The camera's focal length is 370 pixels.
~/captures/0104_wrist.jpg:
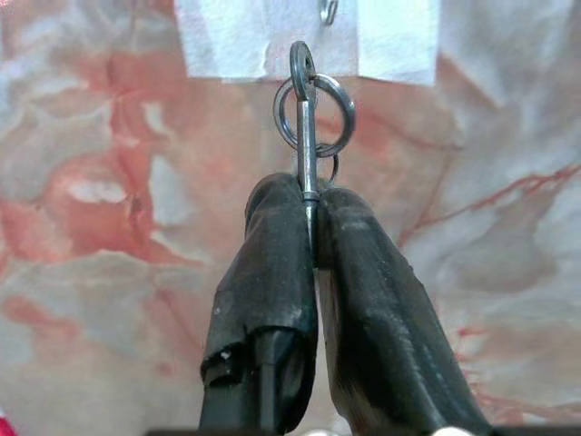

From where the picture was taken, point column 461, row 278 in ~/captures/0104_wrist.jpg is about 19.6 cm away.
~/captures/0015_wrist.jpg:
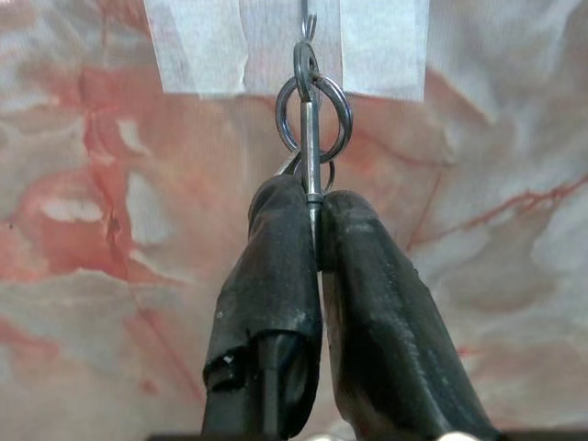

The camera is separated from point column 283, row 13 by 13.0 cm.
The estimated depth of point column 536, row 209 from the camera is 16.8 cm.
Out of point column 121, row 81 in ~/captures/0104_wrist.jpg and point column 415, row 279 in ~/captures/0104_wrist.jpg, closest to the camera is point column 415, row 279 in ~/captures/0104_wrist.jpg.
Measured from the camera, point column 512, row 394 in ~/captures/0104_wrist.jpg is 24.7 cm away.
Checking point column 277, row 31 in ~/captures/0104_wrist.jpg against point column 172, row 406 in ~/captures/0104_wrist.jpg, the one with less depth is point column 277, row 31 in ~/captures/0104_wrist.jpg.
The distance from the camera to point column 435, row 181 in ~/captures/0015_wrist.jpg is 16.0 cm.
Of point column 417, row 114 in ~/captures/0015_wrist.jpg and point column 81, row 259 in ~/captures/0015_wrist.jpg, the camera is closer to point column 417, row 114 in ~/captures/0015_wrist.jpg.
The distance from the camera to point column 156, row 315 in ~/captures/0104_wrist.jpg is 19.7 cm.
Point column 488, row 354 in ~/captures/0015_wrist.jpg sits 21.1 cm from the camera.
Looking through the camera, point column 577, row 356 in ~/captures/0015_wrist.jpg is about 22.5 cm away.
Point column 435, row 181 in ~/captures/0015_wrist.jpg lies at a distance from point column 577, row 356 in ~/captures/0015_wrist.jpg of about 16.3 cm.
